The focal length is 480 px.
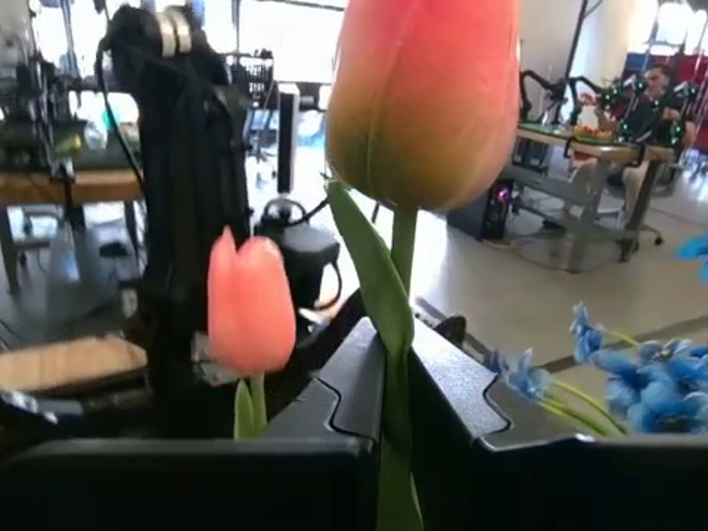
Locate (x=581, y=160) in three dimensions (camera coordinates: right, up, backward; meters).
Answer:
(1.464, 0.678, -3.057)

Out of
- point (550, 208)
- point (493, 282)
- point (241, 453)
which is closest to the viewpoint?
point (241, 453)

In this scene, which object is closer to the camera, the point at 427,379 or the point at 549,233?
the point at 427,379

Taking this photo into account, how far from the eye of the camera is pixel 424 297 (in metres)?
2.652

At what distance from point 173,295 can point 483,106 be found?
42.8 centimetres

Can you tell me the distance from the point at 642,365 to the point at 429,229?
3516mm

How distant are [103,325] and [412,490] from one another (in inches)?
81.25

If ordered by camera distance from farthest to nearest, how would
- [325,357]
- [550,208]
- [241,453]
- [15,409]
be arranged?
[550,208]
[15,409]
[325,357]
[241,453]

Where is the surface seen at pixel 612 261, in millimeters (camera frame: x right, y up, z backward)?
(1817, 26, -3343)

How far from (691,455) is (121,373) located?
61.8 centimetres

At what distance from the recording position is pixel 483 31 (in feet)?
0.281

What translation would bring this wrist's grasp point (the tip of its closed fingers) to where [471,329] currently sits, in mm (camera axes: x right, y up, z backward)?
(572, -300, -2268)

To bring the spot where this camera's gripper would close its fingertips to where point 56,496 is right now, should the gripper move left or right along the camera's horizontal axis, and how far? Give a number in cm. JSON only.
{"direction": "left", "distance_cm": 3.1}

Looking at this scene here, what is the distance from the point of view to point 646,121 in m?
3.124

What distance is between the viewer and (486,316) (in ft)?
8.240

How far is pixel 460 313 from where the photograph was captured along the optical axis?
2.525 meters

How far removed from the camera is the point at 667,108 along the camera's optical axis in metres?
3.177

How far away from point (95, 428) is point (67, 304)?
5.879 feet

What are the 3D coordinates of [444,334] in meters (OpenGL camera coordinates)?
(0.135, -0.102, -0.712)

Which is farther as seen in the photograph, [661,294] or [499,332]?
[661,294]

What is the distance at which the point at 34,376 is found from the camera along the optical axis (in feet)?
1.825

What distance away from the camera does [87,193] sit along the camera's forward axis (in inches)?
51.25

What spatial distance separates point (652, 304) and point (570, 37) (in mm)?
2136

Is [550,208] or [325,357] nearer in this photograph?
[325,357]

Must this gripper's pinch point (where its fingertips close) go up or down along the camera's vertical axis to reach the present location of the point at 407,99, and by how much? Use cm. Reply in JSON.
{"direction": "up", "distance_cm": 4.8}

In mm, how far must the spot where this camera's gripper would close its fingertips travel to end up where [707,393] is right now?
144

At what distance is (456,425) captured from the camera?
2.51 inches
